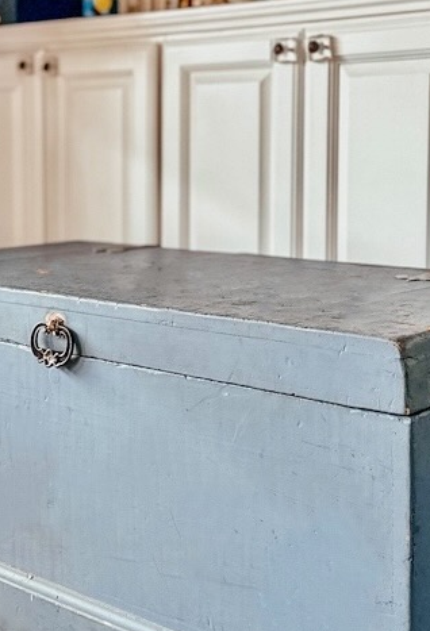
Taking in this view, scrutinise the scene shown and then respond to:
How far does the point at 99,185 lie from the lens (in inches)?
74.4

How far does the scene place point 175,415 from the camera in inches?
41.6

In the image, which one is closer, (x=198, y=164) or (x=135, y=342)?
(x=135, y=342)

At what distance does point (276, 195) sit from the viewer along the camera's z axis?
1623mm

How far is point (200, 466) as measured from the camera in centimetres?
104

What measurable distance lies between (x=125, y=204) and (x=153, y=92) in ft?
0.73

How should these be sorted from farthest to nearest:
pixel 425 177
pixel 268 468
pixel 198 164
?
pixel 198 164
pixel 425 177
pixel 268 468

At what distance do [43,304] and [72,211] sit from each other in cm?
81

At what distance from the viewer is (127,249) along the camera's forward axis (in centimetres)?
159

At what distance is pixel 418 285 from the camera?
1167mm

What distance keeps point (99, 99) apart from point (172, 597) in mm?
1051

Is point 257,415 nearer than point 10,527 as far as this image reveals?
Yes

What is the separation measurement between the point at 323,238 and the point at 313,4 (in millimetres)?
372

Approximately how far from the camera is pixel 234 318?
1.00 metres

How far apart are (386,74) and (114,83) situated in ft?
1.89

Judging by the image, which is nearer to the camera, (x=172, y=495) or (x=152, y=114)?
(x=172, y=495)

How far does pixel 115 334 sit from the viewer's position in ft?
3.59

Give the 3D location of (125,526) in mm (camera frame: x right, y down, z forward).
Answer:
(-99, 229, 1126)

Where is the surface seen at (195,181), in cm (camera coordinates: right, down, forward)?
(-3, -24, 174)

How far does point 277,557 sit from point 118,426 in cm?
23

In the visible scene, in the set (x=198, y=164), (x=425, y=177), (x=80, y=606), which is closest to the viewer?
(x=80, y=606)

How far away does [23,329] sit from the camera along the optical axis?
1.20 metres

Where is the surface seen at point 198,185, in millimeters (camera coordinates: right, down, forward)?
(-30, -230, 1741)
